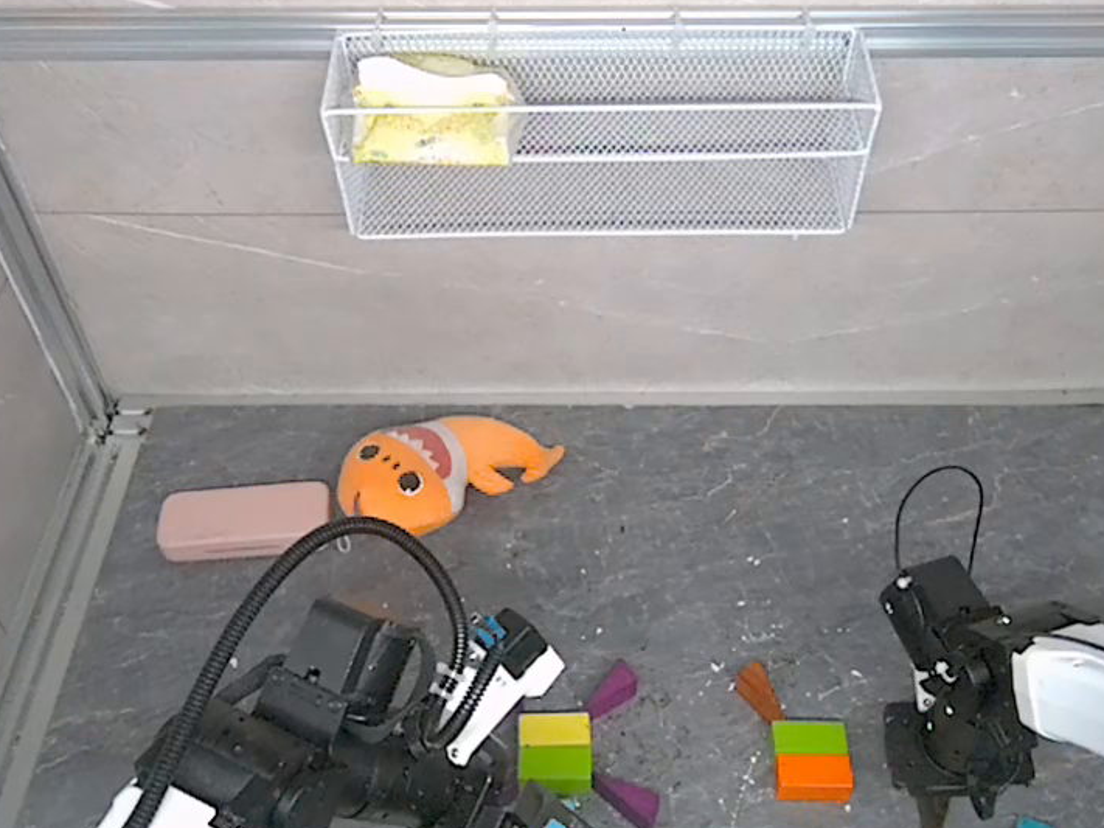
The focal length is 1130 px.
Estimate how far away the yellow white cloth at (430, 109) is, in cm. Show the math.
Physical size ≈ 12.6 cm
Endpoints: (350, 109), (511, 109)
Size in pixels = 511 - 350 = 161 px
Distance = focal length × physical size / size in pixels = 1130 × 12.6 / 161 = 88.4 cm
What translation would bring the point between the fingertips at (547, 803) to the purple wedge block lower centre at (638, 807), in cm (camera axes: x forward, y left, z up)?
16.8, -7.0, -4.8
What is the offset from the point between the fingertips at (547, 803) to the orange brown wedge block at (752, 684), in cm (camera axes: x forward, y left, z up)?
23.6, -17.3, 4.1
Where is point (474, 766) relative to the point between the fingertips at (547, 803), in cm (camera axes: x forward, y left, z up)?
-9.2, 4.0, 4.7
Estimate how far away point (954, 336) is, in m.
1.196
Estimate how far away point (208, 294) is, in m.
1.163
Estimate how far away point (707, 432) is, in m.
1.204
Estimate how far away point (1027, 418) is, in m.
1.224
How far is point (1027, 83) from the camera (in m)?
0.989
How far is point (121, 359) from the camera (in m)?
1.228
